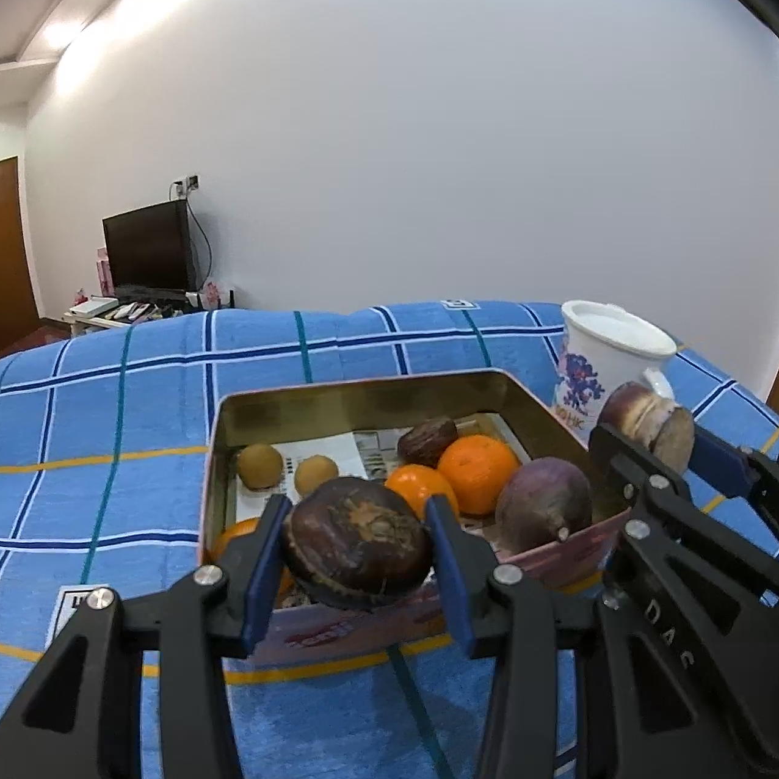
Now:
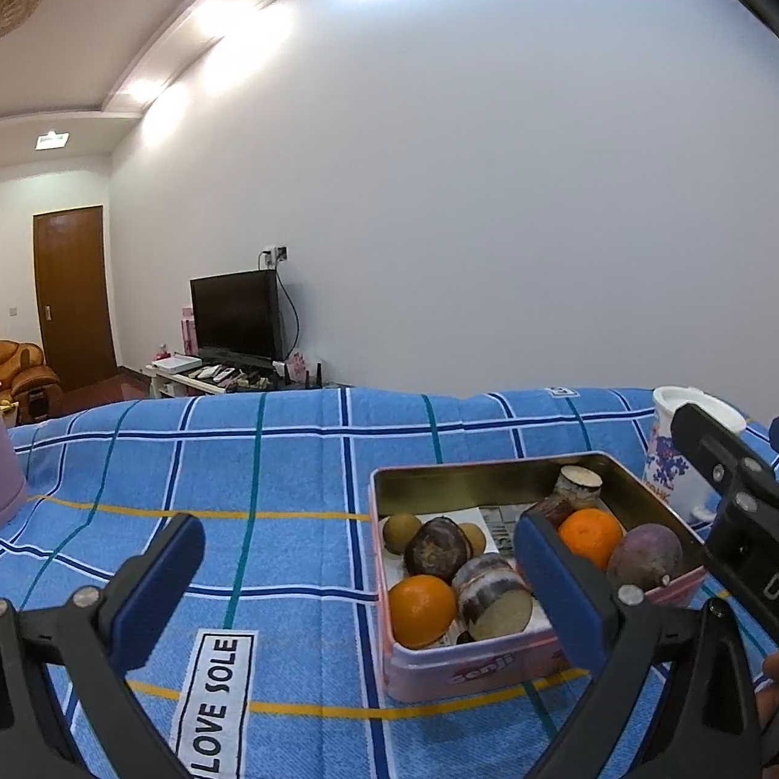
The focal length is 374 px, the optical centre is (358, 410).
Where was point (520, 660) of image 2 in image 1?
[366, 627]
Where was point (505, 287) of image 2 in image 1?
[422, 206]
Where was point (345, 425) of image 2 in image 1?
[208, 350]
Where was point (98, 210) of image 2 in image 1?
[13, 161]
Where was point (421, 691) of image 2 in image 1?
[262, 654]
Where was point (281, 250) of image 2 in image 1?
[193, 179]
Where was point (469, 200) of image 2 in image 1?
[387, 120]
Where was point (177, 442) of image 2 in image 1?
[50, 389]
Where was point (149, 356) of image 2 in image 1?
[68, 303]
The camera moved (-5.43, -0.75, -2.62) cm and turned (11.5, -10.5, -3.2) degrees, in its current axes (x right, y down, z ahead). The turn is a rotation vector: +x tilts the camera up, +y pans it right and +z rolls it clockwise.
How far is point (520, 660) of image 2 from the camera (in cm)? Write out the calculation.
Same point in image 1: (366, 627)
Lens distortion: too large to triangulate
Depth by eye ≈ 13.0 cm
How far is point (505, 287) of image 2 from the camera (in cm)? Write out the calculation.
Same point in image 1: (422, 206)
Lens distortion: too large to triangulate
Depth by eye ≈ 116.0 cm
